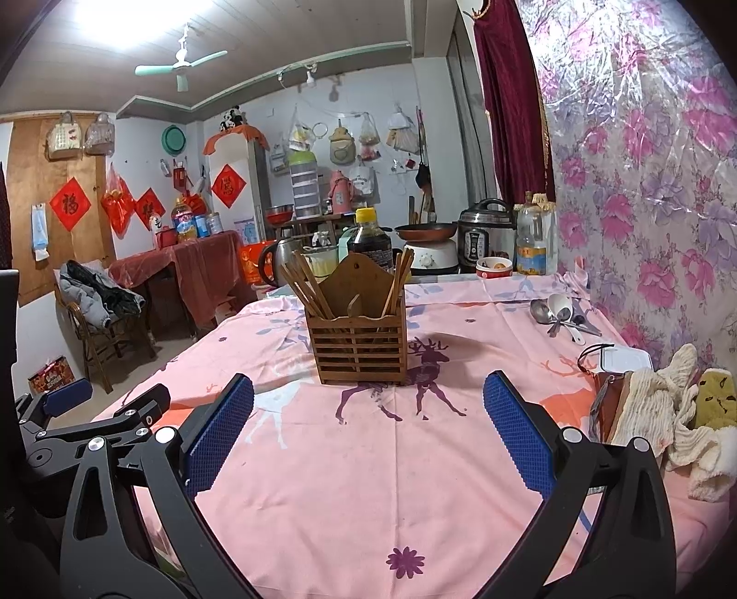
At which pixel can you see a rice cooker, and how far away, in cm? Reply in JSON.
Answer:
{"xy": [488, 235], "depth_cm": 96.8}

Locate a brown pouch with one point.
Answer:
(612, 405)

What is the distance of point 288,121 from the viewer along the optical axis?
240.5cm

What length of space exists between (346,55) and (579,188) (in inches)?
91.76

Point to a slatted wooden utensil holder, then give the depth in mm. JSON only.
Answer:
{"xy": [358, 341], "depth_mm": 420}

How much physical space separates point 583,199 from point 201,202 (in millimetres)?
3267

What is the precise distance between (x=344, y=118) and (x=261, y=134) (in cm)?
86.1

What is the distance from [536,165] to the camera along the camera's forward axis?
65.8cm

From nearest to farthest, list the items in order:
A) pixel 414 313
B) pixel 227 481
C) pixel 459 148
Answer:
pixel 227 481
pixel 414 313
pixel 459 148

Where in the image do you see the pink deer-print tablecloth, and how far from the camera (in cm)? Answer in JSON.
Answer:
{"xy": [368, 483], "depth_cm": 25.3}

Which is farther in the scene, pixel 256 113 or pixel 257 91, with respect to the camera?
pixel 256 113

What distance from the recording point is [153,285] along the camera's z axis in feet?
5.905

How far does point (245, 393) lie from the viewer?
0.106 m

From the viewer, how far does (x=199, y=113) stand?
7.368 feet

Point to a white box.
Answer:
(621, 357)

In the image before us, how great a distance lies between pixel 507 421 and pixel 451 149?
2497 millimetres

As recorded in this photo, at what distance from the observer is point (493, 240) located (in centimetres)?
97.2

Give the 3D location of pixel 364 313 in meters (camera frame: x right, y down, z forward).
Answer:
(-0.007, 0.030, 0.454)

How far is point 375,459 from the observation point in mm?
285

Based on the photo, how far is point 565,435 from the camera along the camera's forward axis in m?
0.065

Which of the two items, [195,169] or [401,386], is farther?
[195,169]

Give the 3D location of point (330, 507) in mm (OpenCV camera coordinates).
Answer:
(-39, 214, 225)
